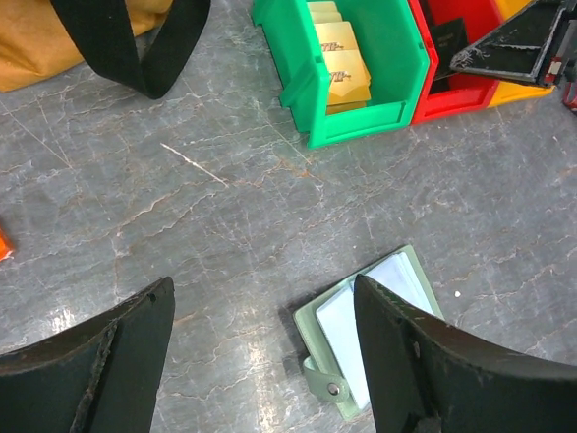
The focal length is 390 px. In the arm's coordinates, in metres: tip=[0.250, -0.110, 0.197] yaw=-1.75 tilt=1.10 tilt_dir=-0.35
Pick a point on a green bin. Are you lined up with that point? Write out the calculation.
Green bin: pixel (394, 54)
Spot straight below the gripper: (192, 304)
Offset right in the image ≈ 0.176 m
Offset up in the image ≈ 0.238 m
Image right, in the arm's axes = (cos(yaw), sin(yaw)) = (cos(-1.75), sin(-1.75)) = (-0.178, -0.984)
Image up, in the arm's axes = (-sin(yaw), cos(yaw)) = (0.984, -0.178)
Move = offset right · image right + offset up · image up = 0.176 · (-0.178, -0.984) + 0.238 · (0.984, -0.178) = (0.203, -0.216) m
Target = tip + move = (0.250, -0.110) + (0.203, -0.216) = (0.453, -0.326) m
Length of the move = √(0.203² + (-0.216)²) = 0.296 m
Lined up (within 0.02 m)? 0.296 ≥ 0.02, so no
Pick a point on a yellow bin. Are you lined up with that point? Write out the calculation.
Yellow bin: pixel (508, 92)
Spot straight below the gripper: (192, 304)
Offset right in the image ≈ 0.347 m
Offset up in the image ≈ 0.243 m
Image right, in the arm's axes = (cos(yaw), sin(yaw)) = (cos(-1.75), sin(-1.75)) = (-0.178, -0.984)
Image up, in the arm's axes = (-sin(yaw), cos(yaw)) = (0.984, -0.178)
Move = offset right · image right + offset up · image up = 0.347 · (-0.178, -0.984) + 0.243 · (0.984, -0.178) = (0.177, -0.385) m
Target = tip + move = (0.250, -0.110) + (0.177, -0.385) = (0.427, -0.495) m
Length of the move = √(0.177² + (-0.385)²) = 0.424 m
Lined up (within 0.02 m)? 0.424 ≥ 0.02, so no
